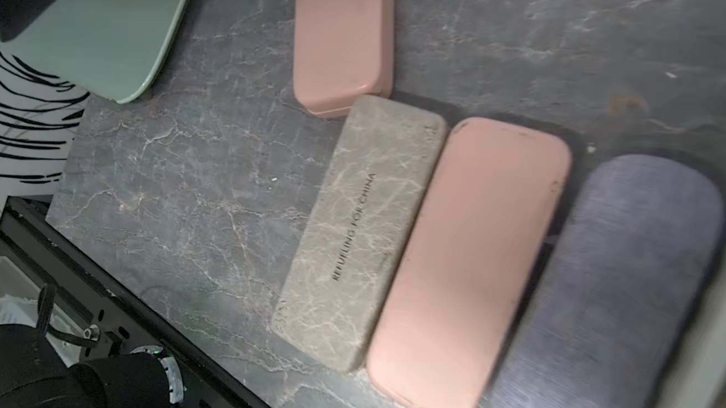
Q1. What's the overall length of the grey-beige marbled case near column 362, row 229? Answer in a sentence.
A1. The true length of the grey-beige marbled case near column 362, row 229, not its pixel size, is 158mm.

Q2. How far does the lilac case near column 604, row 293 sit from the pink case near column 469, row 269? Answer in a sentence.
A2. The distance from the pink case near column 469, row 269 to the lilac case near column 604, row 293 is 64mm.

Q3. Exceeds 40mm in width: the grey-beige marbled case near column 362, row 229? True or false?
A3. True

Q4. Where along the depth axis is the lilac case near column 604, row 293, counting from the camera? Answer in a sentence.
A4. Judging by eye, the lilac case near column 604, row 293 is 174mm from the camera.

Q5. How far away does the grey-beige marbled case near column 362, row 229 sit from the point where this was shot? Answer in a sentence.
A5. The grey-beige marbled case near column 362, row 229 appears at a camera distance of 231mm.

